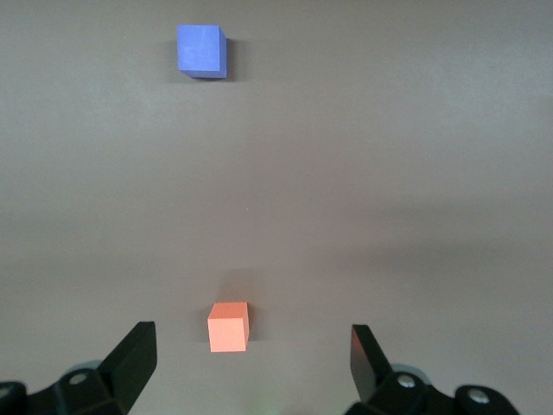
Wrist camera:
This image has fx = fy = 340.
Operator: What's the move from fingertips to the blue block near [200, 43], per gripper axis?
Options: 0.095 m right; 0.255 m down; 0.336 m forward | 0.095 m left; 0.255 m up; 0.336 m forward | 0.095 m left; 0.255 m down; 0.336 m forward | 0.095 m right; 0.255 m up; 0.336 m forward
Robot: 0.095 m left; 0.255 m up; 0.336 m forward
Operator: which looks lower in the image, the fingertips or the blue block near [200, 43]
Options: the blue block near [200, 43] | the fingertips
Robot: the fingertips
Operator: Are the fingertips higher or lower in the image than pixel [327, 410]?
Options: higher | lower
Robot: higher
